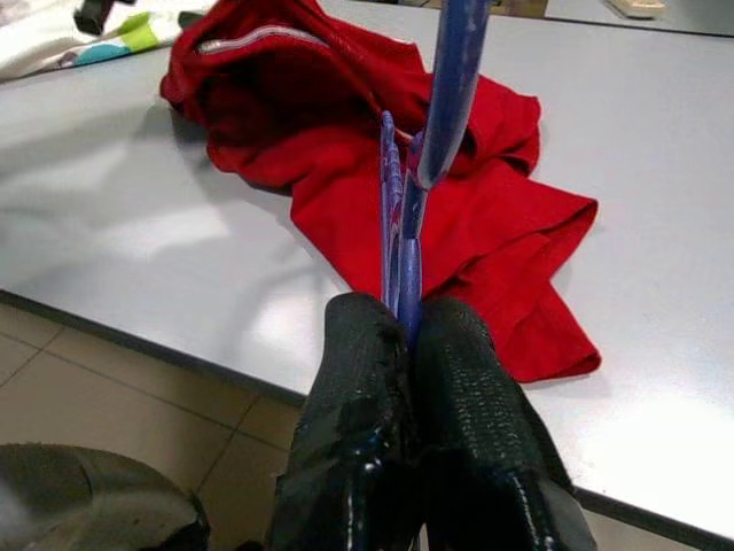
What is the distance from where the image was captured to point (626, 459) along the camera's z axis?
0.667ft

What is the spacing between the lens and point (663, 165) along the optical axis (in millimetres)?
388

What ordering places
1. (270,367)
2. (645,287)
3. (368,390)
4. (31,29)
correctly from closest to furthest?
(368,390), (270,367), (645,287), (31,29)

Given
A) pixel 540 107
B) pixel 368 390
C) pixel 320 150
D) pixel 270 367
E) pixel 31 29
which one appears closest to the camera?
pixel 368 390

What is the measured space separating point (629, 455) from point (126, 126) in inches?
18.25

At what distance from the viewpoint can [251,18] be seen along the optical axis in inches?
13.65

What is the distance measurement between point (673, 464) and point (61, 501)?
1.317 ft

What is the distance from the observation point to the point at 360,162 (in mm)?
348

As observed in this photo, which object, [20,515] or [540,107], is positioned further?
[540,107]

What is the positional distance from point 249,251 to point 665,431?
0.248 m

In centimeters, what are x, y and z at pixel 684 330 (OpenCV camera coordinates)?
(17.6, 3.2, 25.7)

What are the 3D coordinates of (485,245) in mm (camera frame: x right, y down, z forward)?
(74, -17, 291)

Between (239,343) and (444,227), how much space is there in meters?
0.147

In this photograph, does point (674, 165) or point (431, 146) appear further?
point (674, 165)

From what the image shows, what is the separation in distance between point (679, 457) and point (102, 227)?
361 millimetres

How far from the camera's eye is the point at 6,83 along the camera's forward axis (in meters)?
0.517

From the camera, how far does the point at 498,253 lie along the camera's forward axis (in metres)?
0.288

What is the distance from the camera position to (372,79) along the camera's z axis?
1.128 feet

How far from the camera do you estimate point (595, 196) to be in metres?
0.353

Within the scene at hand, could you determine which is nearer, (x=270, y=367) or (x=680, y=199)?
(x=270, y=367)

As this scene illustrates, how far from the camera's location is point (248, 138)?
378mm

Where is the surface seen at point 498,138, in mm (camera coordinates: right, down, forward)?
(102, -105, 361)

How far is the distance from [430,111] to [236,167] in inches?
12.62
